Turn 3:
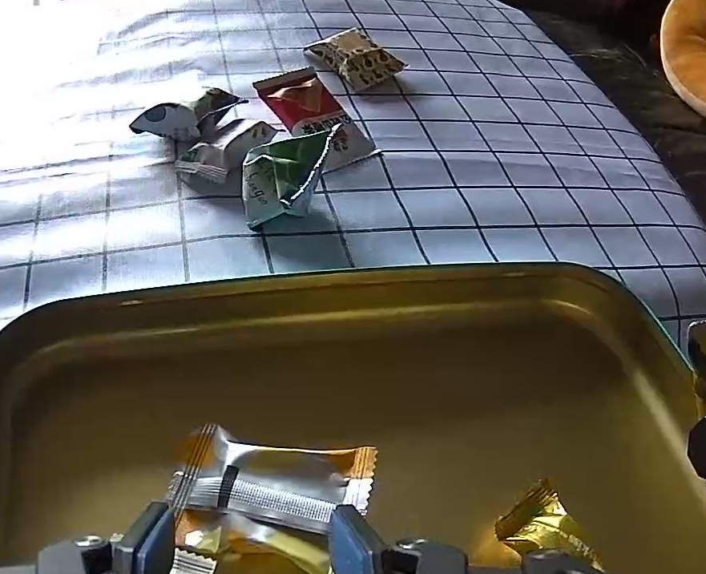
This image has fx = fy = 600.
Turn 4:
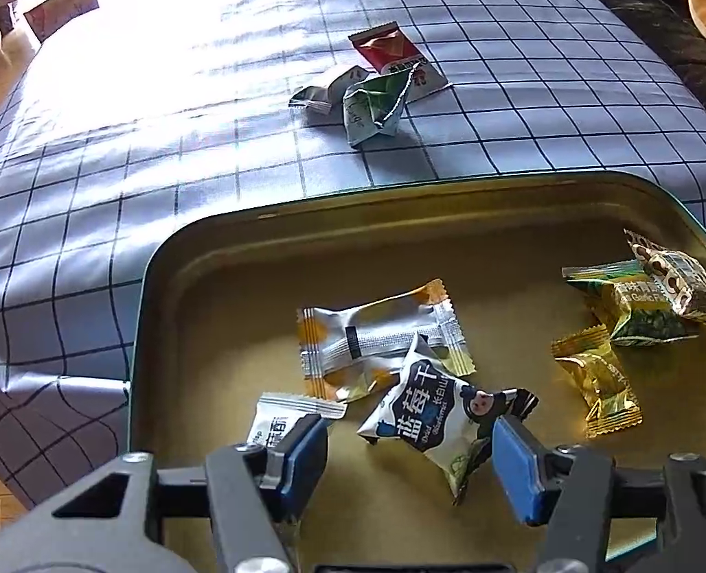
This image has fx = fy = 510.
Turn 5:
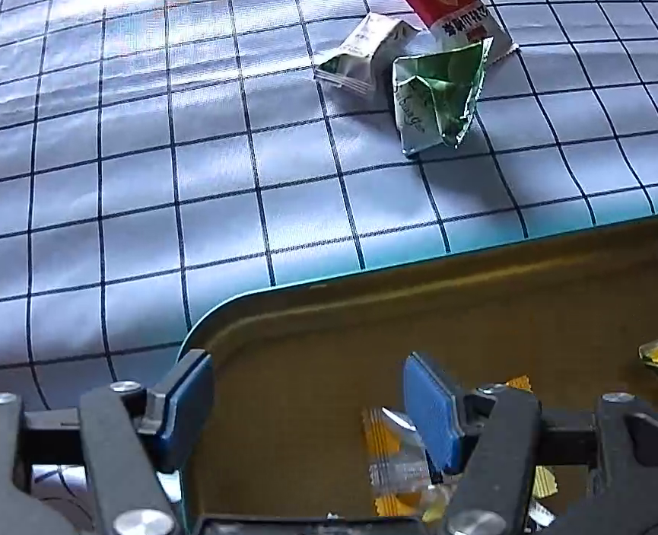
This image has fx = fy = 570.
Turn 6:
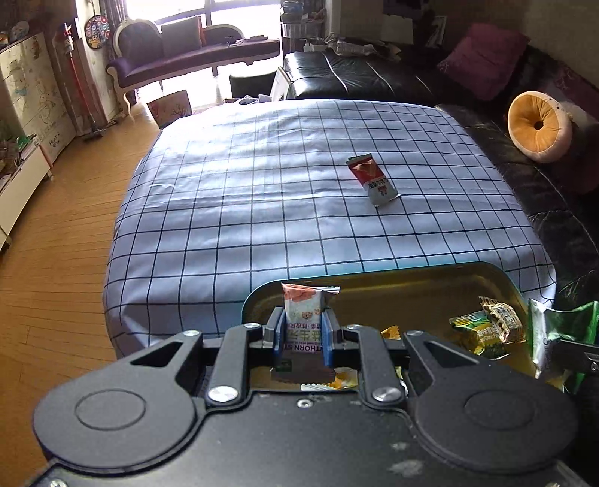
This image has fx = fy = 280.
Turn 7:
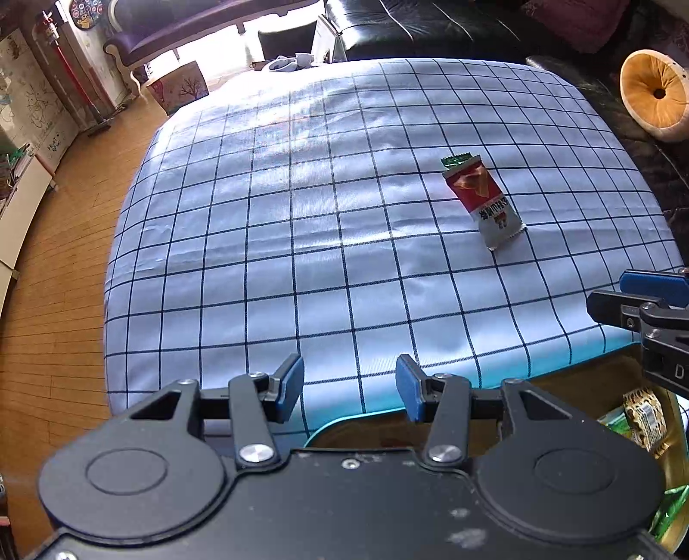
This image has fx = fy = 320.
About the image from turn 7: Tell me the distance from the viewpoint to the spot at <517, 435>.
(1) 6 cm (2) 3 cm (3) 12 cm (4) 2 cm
1
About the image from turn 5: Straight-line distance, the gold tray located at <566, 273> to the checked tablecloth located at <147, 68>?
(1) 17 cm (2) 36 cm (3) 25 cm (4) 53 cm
3
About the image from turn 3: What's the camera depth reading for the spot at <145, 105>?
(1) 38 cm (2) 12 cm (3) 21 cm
1
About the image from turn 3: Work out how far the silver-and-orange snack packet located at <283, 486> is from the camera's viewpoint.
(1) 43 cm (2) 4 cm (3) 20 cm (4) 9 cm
3
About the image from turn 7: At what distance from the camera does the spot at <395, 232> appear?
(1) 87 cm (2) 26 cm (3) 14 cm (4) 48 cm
2
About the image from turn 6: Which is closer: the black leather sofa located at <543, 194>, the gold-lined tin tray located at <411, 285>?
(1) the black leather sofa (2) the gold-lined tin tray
2
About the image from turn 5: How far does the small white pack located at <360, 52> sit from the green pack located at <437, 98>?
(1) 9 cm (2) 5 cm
2
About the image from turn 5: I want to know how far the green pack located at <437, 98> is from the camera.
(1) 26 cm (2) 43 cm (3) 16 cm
1
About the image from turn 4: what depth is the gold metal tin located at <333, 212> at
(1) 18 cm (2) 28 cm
2
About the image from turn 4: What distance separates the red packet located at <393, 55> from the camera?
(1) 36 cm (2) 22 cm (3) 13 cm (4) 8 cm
1
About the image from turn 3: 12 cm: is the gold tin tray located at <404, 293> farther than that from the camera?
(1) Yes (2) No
1
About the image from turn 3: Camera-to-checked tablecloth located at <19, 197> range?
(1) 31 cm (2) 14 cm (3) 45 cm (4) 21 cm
1
